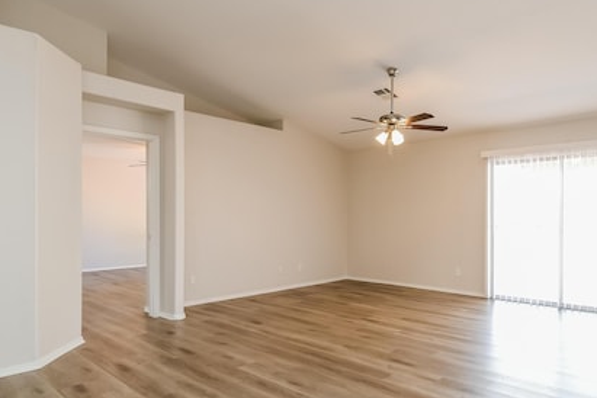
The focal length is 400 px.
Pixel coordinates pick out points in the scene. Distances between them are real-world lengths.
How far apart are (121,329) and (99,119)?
252 cm

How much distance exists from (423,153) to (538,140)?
6.38 feet

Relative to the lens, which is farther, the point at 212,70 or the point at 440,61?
the point at 212,70

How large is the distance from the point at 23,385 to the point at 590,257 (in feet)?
22.2

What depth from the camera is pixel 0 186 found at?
3.57 metres

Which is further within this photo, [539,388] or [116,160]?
[116,160]

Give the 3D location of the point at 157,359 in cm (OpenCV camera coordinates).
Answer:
(-130, 151, 380)

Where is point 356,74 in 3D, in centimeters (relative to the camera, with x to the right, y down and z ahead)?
(79, -162, 538)

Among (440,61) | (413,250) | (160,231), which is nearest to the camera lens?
(440,61)

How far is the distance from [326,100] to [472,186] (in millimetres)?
2896

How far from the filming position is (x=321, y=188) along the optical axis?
8284mm

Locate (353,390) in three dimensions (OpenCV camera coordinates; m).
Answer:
(0.44, 1.48, 3.03)

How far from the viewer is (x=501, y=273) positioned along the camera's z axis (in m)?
6.38

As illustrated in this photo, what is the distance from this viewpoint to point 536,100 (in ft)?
17.5

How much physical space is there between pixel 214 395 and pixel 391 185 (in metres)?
5.82

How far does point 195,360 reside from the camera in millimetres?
3738

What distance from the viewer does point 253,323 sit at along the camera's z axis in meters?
5.05

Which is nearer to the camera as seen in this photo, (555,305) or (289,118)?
(555,305)

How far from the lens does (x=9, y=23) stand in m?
4.75

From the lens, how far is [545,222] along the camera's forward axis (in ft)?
19.6

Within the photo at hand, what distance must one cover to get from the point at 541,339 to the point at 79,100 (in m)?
5.56

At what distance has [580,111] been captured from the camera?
5.44 meters

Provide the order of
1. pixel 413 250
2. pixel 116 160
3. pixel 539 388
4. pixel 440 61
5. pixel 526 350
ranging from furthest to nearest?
pixel 116 160
pixel 413 250
pixel 440 61
pixel 526 350
pixel 539 388
